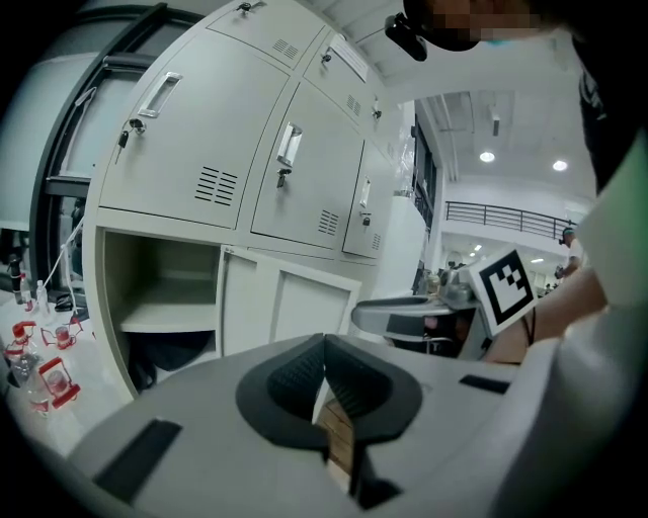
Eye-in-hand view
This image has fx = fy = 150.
Question: Work out whether the point at column 449, row 158 or the point at column 239, row 247 is the more distant one. Answer in a sentence.
Answer: In this photo, of the point at column 449, row 158 and the point at column 239, row 247, the more distant one is the point at column 449, row 158.

Question: What's the distance to the point at column 189, row 322 from the camera position? Answer in a sentence.
Answer: The distance between the lens and the point at column 189, row 322 is 29.2 cm.

Question: Range to the point at column 366, row 187? Answer in a sentence.
Answer: Along the camera's viewing axis, the point at column 366, row 187 is 50.6 cm out.

Question: Tell me the distance from the viewpoint to the point at column 269, row 187. Answer in a sentence.
Answer: The point at column 269, row 187 appears at a camera distance of 29.9 cm.

Question: Looking at this photo, is the point at column 449, row 160 farther from the camera than the point at column 420, row 358? Write 1 for yes and 0 for no.
Answer: 1

Question: What distance separates the point at column 366, row 187 from the point at column 269, row 187? Answer in a sentence.
Answer: Measured in 3D, the distance from the point at column 366, row 187 to the point at column 269, row 187 is 35.2 cm.

